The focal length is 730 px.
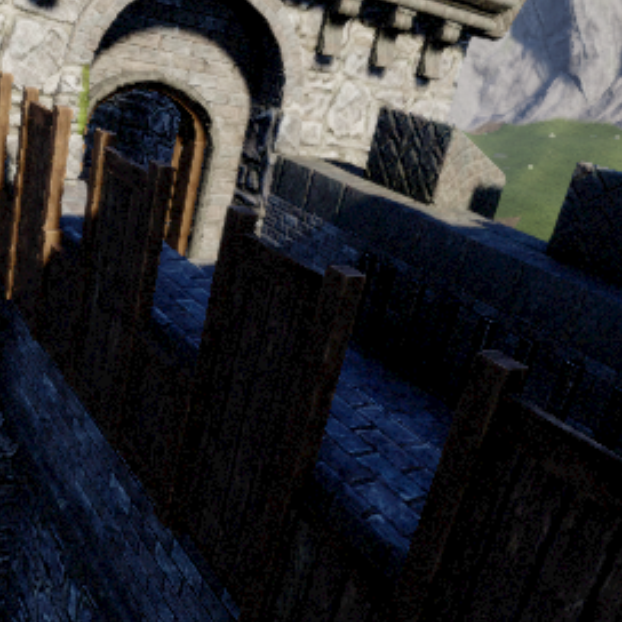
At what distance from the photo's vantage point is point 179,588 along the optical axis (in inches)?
211

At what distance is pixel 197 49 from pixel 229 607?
759 cm

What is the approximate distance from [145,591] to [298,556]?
2567 mm

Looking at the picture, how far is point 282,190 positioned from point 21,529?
19.7ft

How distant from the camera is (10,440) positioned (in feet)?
32.1

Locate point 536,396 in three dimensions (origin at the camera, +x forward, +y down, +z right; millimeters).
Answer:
(7224, 826, 2126)

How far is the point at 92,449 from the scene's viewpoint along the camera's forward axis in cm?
661

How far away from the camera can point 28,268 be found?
23.5ft

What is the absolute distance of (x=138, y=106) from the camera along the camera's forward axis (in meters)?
17.1

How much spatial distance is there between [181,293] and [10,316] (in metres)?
3.45

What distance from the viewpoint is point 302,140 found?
1069cm

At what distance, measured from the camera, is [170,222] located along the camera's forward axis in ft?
37.4

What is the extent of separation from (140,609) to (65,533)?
2.23 metres

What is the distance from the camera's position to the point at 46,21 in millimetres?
7939

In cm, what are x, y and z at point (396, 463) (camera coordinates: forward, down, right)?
(435, 89, 48)

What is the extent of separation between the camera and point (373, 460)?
4308 mm

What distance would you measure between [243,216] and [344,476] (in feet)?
5.09

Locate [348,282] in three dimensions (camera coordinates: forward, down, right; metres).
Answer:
(3.42, -0.13, 0.16)
